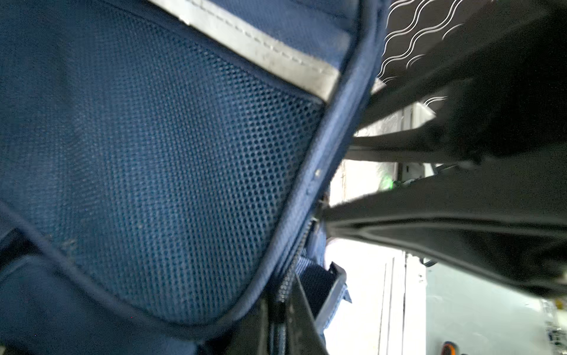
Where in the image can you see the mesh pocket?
[169, 169]

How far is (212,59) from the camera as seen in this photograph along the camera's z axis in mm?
75

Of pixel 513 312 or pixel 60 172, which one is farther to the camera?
pixel 513 312

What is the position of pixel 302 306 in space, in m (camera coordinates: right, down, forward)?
(0.008, 0.044, 0.069)

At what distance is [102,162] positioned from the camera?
0.267ft

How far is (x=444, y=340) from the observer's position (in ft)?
1.10

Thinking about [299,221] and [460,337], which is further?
[460,337]

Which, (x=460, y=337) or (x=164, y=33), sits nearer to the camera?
(x=164, y=33)

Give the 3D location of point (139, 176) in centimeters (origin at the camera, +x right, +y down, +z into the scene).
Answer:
(-5.7, 0.2, 8.0)

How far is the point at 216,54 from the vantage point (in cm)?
7.4

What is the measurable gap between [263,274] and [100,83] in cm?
10.2

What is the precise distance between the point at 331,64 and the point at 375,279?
0.34 meters

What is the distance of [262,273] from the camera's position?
80 millimetres

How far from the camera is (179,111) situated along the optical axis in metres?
0.08

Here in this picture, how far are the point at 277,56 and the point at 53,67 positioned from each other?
104 mm

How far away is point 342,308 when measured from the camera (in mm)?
274

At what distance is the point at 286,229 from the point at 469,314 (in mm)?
516

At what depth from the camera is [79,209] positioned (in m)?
0.08
